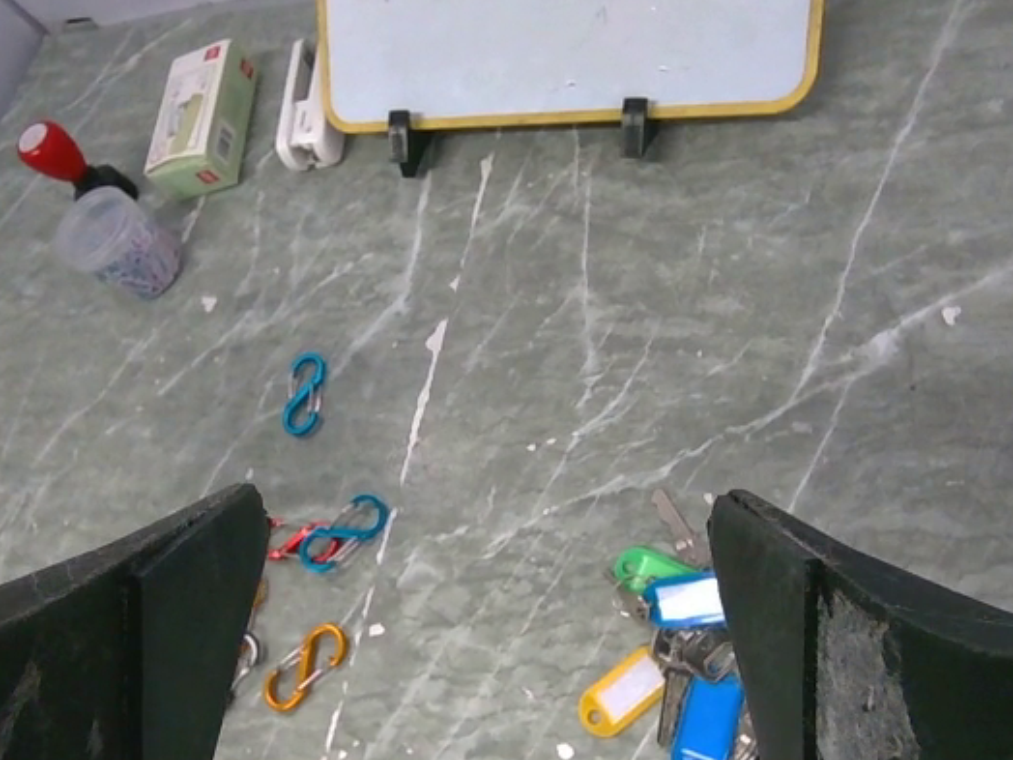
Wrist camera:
### which one is shorter in length in real life, the green-white box at column 194, row 161 or the blue tag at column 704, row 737?
the blue tag

### The blue clip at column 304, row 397 stays where it is. Does the blue tag need to move up or down in the image to get there?
up

### Keeping the blue clip where it is, which way must the blue tag be moved to reach it, right or left?
left

### With the green-white box at column 194, row 161 as the goal, is the required motion of the blue tag to the left or to the right in the image?
left

